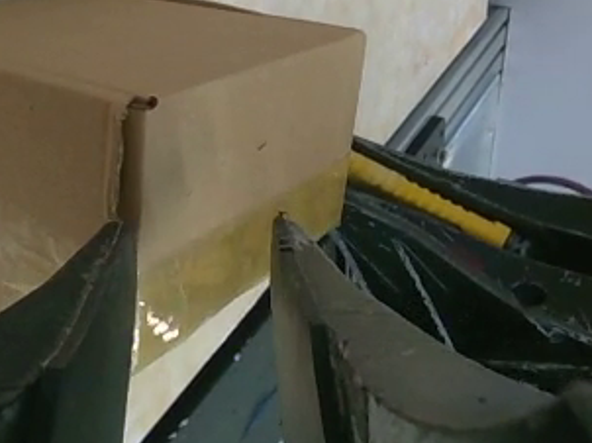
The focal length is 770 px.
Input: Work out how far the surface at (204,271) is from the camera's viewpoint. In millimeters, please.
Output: I'd say 175 mm.
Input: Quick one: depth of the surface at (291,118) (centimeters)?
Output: Roughly 19.1 cm.
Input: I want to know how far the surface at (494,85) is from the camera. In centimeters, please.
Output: The surface at (494,85) sits about 86.6 cm away.
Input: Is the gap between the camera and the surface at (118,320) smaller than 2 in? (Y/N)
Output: N
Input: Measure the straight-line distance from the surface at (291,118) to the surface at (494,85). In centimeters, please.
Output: Somewhere around 72.0 cm.
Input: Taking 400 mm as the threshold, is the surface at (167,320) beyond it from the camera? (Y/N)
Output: N
